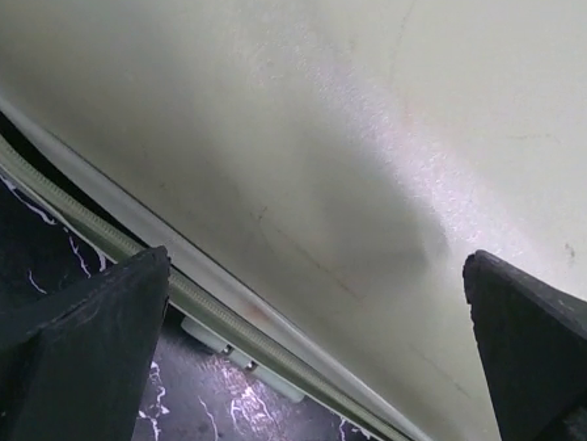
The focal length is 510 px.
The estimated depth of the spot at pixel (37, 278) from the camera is 12.3 in.
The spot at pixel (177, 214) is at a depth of 5.4 in.
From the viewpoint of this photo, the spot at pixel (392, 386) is 6.3 in away.
